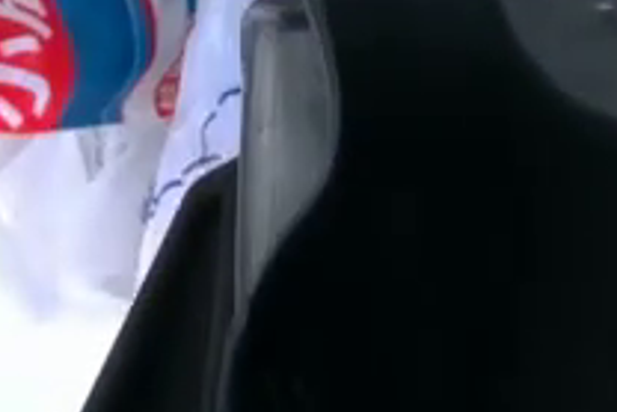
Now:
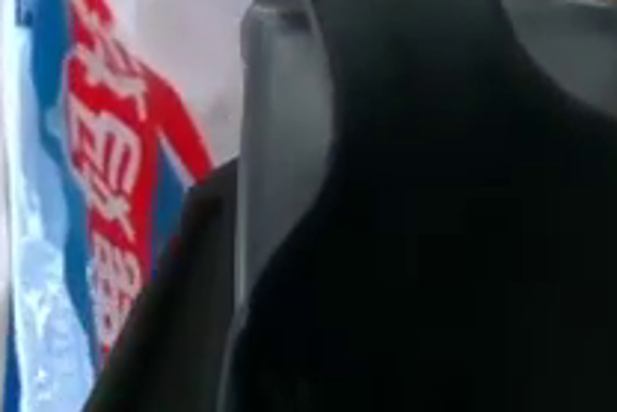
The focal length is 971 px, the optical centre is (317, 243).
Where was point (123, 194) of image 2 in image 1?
out of view
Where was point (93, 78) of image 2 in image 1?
out of view
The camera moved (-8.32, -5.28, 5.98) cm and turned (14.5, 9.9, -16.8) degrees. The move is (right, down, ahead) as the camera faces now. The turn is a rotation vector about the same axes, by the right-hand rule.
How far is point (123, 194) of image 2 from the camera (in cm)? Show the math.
In image 1: out of view, so can't triangulate
Depth ≈ 25.3 cm
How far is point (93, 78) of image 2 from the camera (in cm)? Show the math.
In image 1: out of view, so can't triangulate
Depth ≈ 24.6 cm
